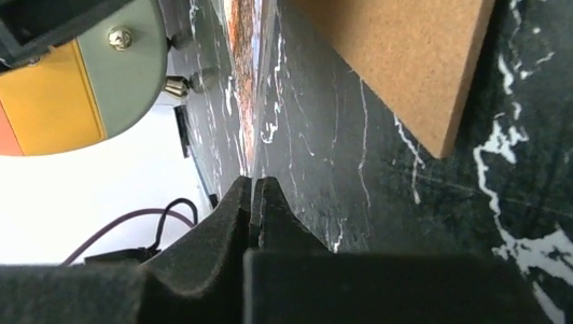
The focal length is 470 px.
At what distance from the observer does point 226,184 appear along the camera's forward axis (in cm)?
41.7

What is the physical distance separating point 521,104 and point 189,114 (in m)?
0.557

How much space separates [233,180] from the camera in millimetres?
372

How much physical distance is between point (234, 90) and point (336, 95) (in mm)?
146

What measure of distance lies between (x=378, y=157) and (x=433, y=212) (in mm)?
23

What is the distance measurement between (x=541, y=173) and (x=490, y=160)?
11 mm

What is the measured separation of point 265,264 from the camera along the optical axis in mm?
35

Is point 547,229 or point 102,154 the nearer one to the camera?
point 547,229

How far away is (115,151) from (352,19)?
2.201 feet

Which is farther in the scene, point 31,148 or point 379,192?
point 31,148

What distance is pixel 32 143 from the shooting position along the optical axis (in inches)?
17.74

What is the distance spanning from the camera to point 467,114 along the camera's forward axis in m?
0.081

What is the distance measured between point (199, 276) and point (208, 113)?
1.136 feet

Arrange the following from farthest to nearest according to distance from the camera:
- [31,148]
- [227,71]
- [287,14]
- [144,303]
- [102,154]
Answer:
1. [102,154]
2. [31,148]
3. [227,71]
4. [287,14]
5. [144,303]

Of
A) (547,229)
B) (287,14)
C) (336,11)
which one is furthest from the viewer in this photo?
(287,14)

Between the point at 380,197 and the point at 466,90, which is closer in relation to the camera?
the point at 466,90

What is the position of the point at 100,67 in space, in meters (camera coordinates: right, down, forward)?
(-0.174, -0.089, 0.428)

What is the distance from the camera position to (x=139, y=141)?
0.720 meters

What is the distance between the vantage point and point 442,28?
7.6cm

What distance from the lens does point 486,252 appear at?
8.7 centimetres

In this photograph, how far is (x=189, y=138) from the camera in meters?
0.698

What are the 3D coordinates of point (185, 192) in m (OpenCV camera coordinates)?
(-0.173, 0.051, 0.805)

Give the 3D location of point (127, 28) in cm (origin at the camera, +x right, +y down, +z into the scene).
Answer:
(-14.6, -12.2, 41.7)
